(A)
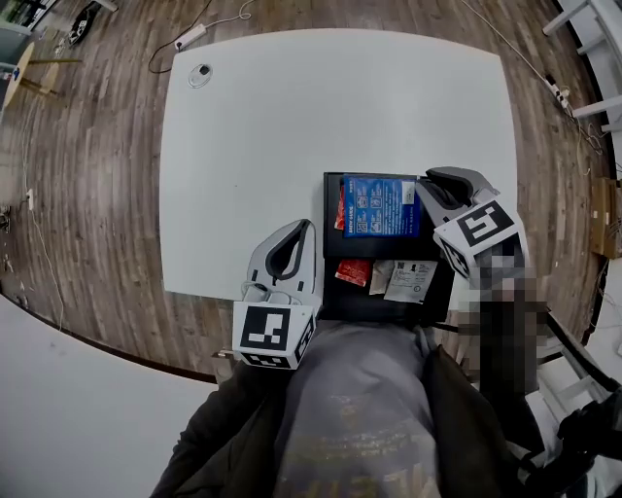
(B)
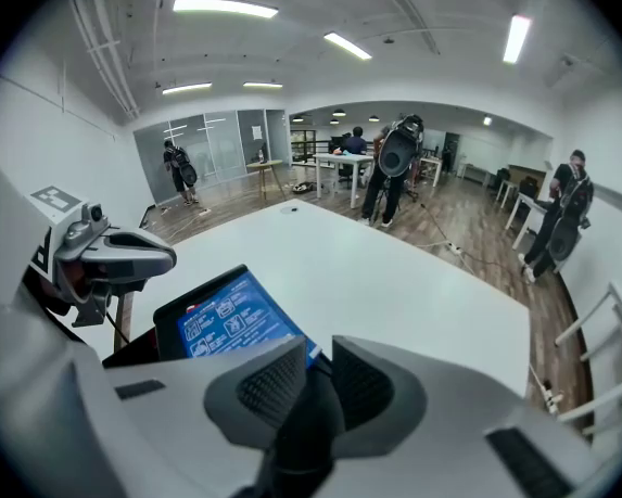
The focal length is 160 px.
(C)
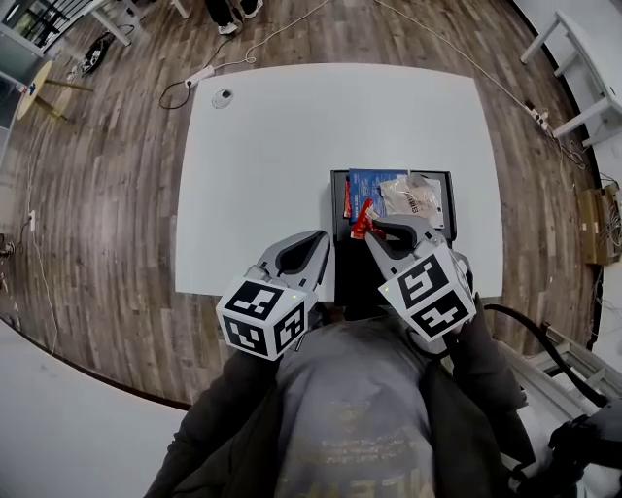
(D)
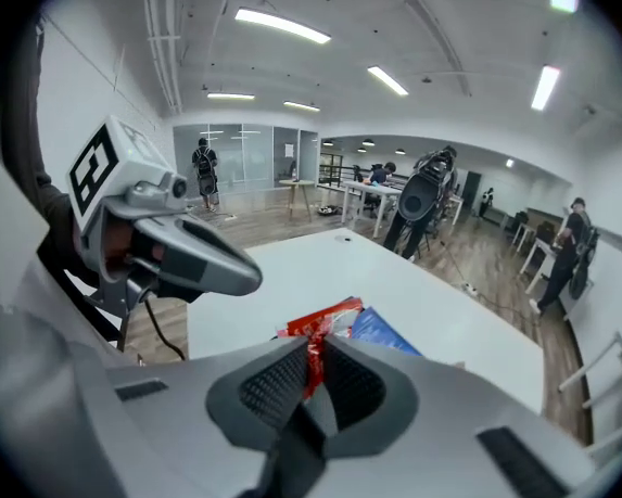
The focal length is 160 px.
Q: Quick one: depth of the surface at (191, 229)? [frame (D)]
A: About 0.13 m from the camera.
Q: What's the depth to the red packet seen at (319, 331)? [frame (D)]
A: About 0.11 m from the camera.
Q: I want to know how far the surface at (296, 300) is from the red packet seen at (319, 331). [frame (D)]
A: ~0.22 m
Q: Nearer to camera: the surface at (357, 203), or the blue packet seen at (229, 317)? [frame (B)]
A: The blue packet seen at (229, 317), I think.
